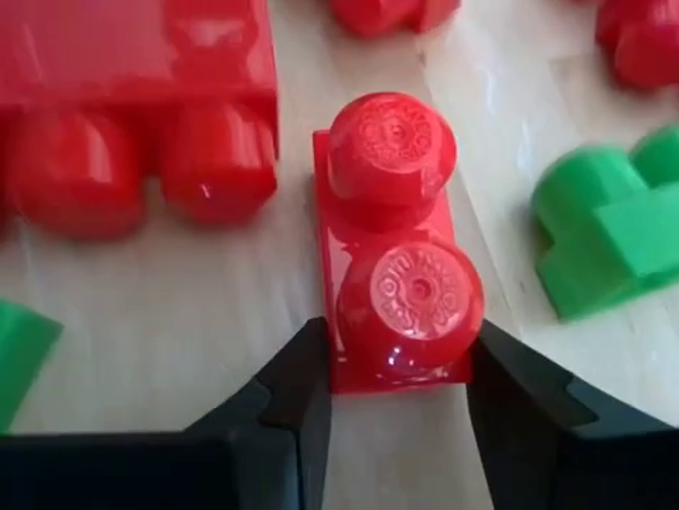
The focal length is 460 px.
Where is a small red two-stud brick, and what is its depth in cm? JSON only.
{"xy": [395, 242], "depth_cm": 8.3}
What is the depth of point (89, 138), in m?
0.097
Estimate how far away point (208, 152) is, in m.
0.099
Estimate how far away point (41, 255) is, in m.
0.113
